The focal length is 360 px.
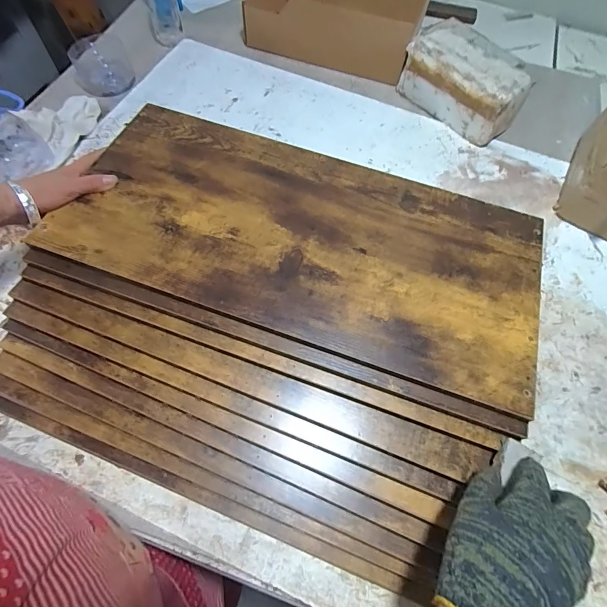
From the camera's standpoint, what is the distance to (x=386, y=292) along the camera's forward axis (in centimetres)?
41.8

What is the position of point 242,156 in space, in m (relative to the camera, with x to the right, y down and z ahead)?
(-0.085, -0.207, 0.511)

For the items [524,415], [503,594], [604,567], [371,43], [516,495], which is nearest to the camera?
[503,594]

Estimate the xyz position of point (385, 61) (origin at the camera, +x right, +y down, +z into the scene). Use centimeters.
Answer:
(22.3, -65.6, 98.8)

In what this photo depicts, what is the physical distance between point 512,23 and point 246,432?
1.25 m

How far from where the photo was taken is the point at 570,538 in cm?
28.0

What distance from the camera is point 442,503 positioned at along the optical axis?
1.237ft

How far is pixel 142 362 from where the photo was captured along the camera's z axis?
417mm

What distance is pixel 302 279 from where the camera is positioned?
1.377 feet

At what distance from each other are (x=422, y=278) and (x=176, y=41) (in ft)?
2.72

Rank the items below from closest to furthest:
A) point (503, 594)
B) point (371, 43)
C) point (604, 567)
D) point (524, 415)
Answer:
1. point (503, 594)
2. point (524, 415)
3. point (604, 567)
4. point (371, 43)

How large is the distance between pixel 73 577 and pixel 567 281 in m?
0.71

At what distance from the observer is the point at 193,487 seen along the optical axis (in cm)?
41.2

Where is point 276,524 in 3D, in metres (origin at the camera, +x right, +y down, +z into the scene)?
(-0.030, 0.243, 0.399)

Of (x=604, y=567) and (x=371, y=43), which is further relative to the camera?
(x=371, y=43)

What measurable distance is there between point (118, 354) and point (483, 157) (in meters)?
0.72

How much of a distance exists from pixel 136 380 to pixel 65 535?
174 millimetres

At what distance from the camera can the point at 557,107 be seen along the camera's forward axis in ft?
2.56

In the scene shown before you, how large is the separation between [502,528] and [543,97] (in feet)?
2.92

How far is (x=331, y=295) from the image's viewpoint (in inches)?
16.31

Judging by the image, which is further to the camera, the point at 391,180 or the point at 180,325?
the point at 391,180

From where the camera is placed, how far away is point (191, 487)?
16.22 inches

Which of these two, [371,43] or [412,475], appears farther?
[371,43]
